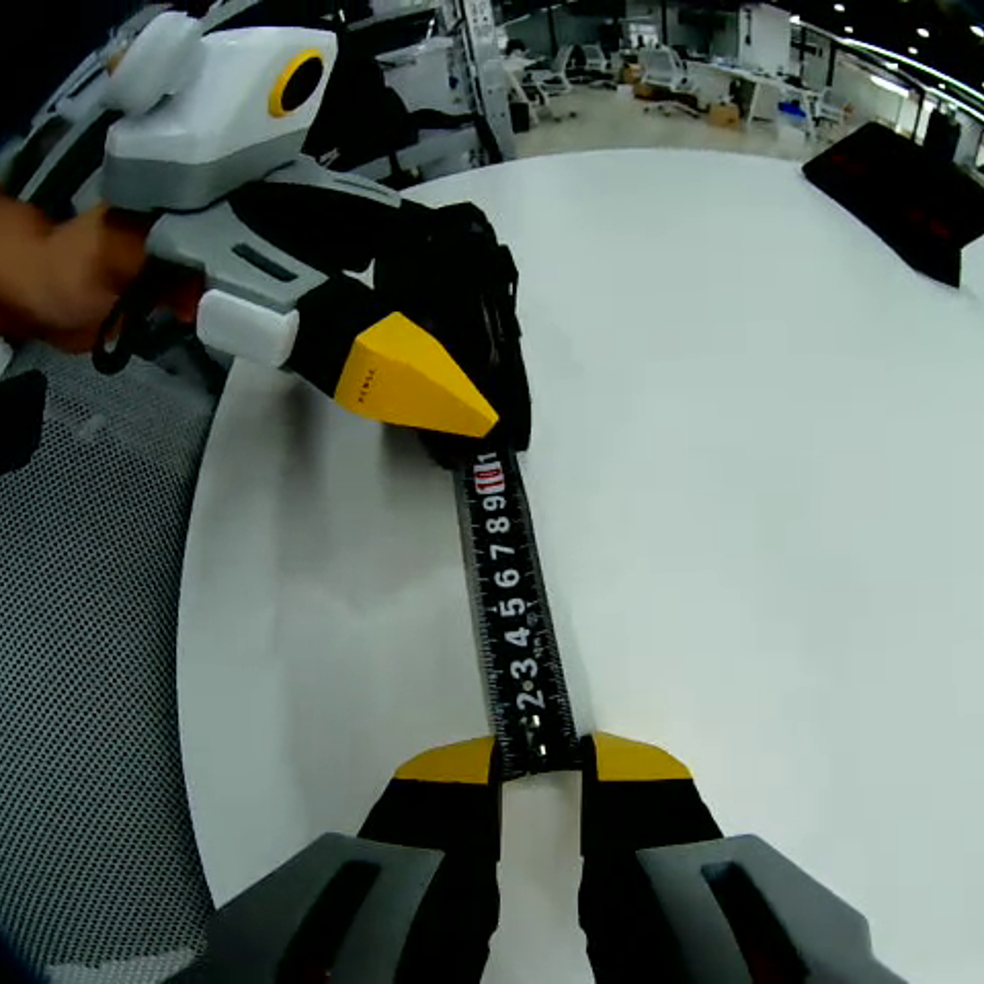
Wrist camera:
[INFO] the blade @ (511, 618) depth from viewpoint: 12.3 cm
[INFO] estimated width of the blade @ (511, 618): 2.0 cm
